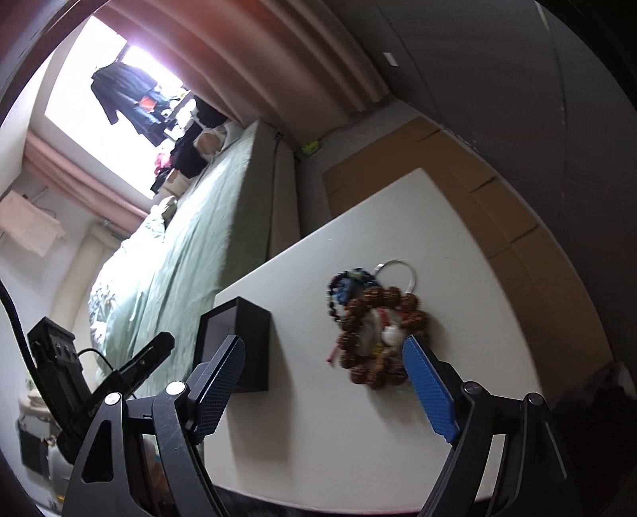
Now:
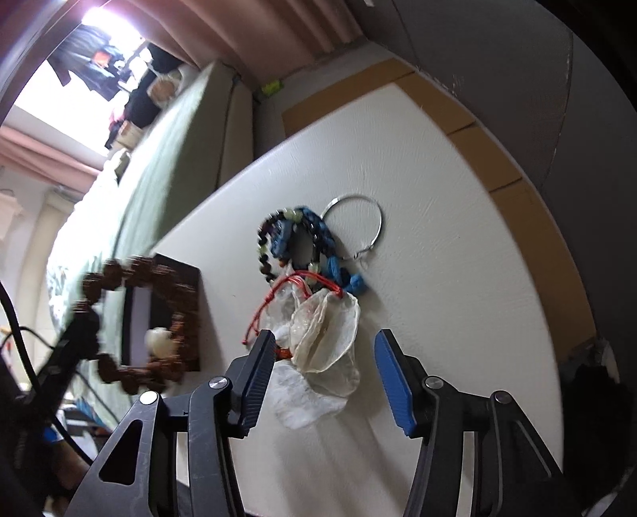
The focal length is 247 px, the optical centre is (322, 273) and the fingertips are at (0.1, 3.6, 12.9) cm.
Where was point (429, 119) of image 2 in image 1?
[447, 201]
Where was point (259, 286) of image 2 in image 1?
[327, 325]
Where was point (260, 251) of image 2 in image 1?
[329, 300]
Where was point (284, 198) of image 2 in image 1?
[343, 260]
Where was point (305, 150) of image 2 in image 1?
[356, 224]
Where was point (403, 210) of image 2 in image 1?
[429, 270]
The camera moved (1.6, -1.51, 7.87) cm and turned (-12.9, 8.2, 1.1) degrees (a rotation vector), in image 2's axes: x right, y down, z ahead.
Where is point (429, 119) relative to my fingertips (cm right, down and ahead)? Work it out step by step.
In image 1: (447, 201)
Lens distortion: too large to triangulate
Estimated depth ≈ 15.6 cm
Right of the camera ≈ 8.6 cm
Down from the camera ≈ -12.5 cm
Offset = (right, down, depth) - fingertips = (8.6, -12.5, 15.6) - (0.1, 3.6, 12.9) = (8.5, -16.1, 2.7) cm
Would closing now pinch that exact spot? no
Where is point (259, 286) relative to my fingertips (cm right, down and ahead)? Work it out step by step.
In image 1: (327, 325)
Lens distortion: small
With the camera's turn undone = (327, 325) rotated by (12.9, -8.2, -1.1) degrees = (292, 269)
Shift in x = 292 - 259 = 33 px
Pixels from centre = 292 - 322 = -30 px
Depth = (focal length · move right - pixels from centre · move ahead) / shift = (247 · 1.6 - (-30) · 7.87) / 33 = (395.2 - (-236.1)) / 33 = 631.3 / 33 = 19.1 cm
Right of the camera = (x - centre x) · depth / focal length = (259 - 322) · 19.1 / 247 = -4.9 cm
Down from the camera = (y - centre y) · depth / focal length = (286 - 273) · 19.1 / 247 = 1.0 cm
Offset = (right, down, depth) - fingertips = (-4.9, 1.0, 19.1) - (0.1, 3.6, 12.9) = (-5.0, -2.6, 6.2) cm
Would closing now pinch that exact spot? no
